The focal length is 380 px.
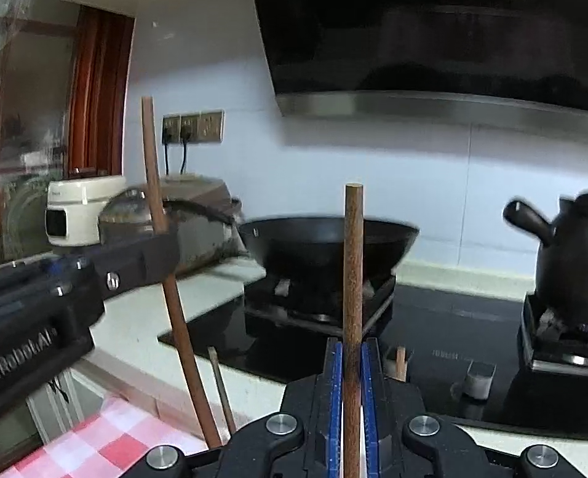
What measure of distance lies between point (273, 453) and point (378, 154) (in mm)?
858

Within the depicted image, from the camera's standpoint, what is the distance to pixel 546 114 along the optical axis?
0.589 metres

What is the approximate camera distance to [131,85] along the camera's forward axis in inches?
48.78

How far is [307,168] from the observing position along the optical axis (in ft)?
3.143

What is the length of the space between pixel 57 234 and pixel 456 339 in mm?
1048

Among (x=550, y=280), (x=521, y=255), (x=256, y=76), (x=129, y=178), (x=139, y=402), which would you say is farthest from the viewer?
(x=129, y=178)

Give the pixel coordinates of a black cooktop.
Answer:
(469, 362)

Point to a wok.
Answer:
(327, 238)

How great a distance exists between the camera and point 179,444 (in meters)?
0.444

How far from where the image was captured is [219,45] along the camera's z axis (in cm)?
103.1

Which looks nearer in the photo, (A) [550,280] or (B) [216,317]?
(A) [550,280]

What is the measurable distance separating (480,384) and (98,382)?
619 mm

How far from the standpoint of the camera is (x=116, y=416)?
489 millimetres

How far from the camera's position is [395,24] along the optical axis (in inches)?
24.37

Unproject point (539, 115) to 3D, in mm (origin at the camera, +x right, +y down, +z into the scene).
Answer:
(468, -250, 600)

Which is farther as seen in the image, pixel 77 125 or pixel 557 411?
pixel 77 125

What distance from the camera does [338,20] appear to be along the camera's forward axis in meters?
0.661

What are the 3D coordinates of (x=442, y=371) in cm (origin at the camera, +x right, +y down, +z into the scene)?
(19.2, 17.4, 44.9)

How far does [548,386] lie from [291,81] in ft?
2.510

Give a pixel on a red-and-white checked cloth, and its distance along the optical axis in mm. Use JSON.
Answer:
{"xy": [56, 459], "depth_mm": 373}
